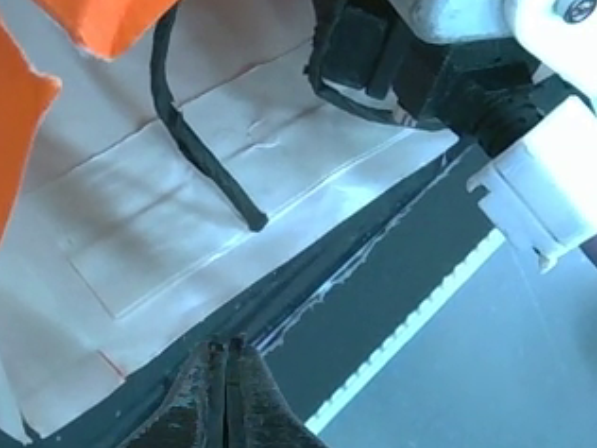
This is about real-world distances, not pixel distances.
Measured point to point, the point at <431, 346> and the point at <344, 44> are 313 mm apart.
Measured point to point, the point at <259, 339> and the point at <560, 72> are 288 mm apart.
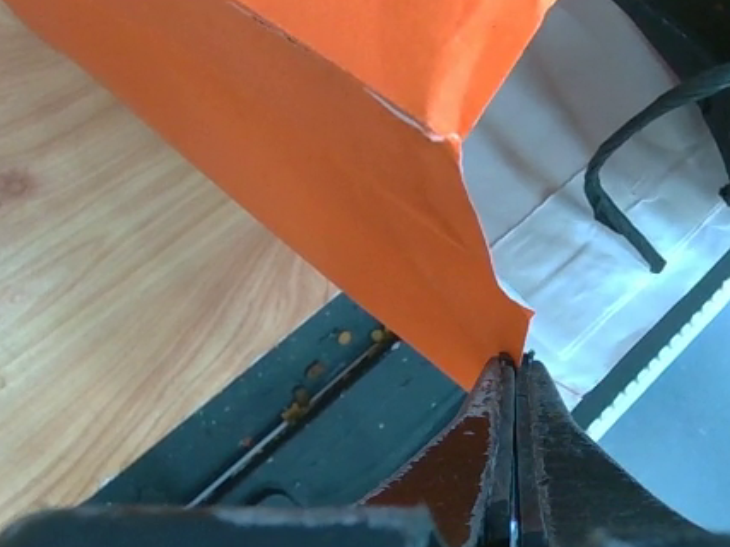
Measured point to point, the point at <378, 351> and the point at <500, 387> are 264 mm apart.
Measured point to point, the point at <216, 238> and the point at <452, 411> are 146 mm apart.
